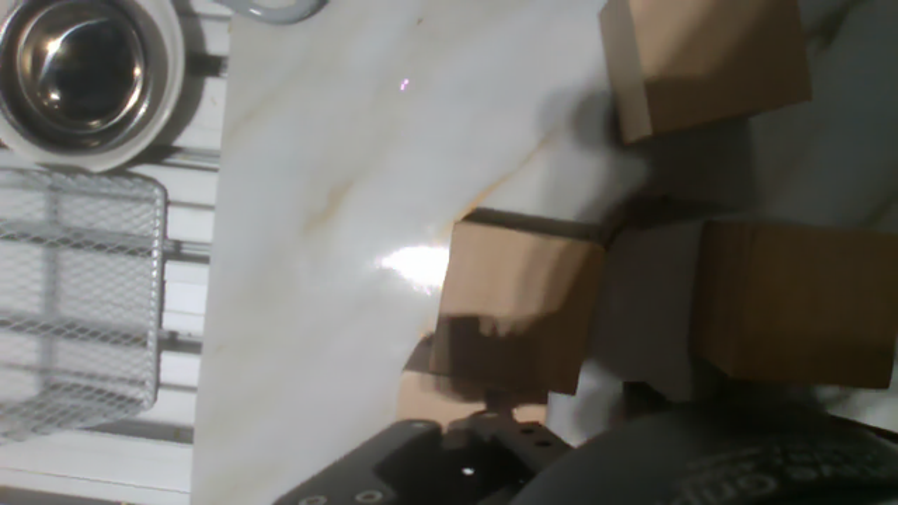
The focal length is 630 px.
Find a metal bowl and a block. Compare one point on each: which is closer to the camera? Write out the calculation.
Metal bowl: pixel (82, 46), depth ~ 29.3 cm
Block: pixel (706, 58), depth ~ 23.0 cm
Compare the depths: 23.0 < 29.3
Closer: block
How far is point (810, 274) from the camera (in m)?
0.23
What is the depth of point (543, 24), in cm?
29.1
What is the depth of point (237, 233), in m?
0.31
